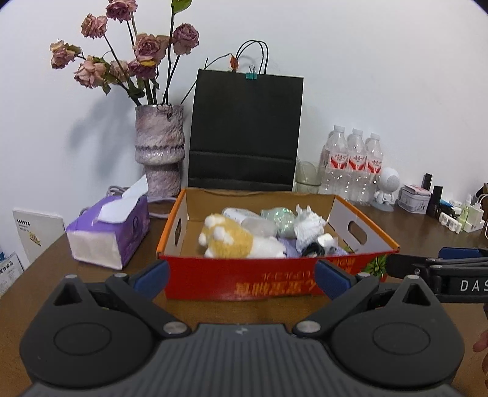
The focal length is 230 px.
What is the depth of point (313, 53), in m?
0.521
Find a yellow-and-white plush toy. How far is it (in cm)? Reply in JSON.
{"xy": [226, 240], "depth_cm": 26.8}
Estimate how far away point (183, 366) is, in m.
0.043
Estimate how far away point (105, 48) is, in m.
0.492
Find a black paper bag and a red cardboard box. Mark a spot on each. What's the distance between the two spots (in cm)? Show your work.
Black paper bag: pixel (244, 123), depth: about 50.1 cm
Red cardboard box: pixel (197, 277), depth: about 24.4 cm
Offset in the image plane: about 27.5 cm
Depth offset = 50.1 - 24.4 = 25.7 cm
Straight-line distance = sqrt(offset in the image plane^2 + depth offset^2) = sqrt(27.5^2 + 25.7^2) = 37.6 cm
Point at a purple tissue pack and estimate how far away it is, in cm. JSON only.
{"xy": [95, 242], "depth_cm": 27.4}
